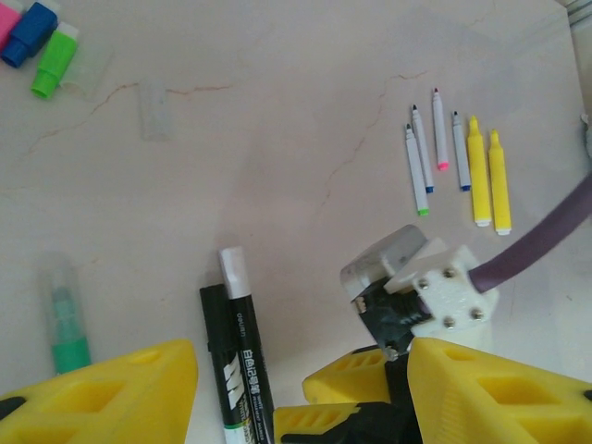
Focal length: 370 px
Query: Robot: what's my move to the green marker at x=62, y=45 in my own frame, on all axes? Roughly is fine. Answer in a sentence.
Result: Using the gripper's own axes, the move from the fingertips to the green marker at x=62, y=45 is 127 mm left, 73 mm up and 142 mm forward.
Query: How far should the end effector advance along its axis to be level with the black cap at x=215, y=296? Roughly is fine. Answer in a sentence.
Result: Along the tool axis, the black cap at x=215, y=296 sits beyond the tool tip by 105 mm.
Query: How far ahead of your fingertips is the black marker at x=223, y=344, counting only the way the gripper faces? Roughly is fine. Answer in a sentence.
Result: Projected onto the approach axis, the distance from the fingertips to the black marker at x=223, y=344 comes to 90 mm.
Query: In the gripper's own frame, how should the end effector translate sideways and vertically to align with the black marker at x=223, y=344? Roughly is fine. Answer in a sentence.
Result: In gripper coordinates, pointing the fingers straight at the black marker at x=223, y=344 calls for a shift of 45 mm left and 85 mm down.
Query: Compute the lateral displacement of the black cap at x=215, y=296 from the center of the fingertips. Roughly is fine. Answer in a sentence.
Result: To line the gripper up with the black cap at x=215, y=296, it needs to move 50 mm left.
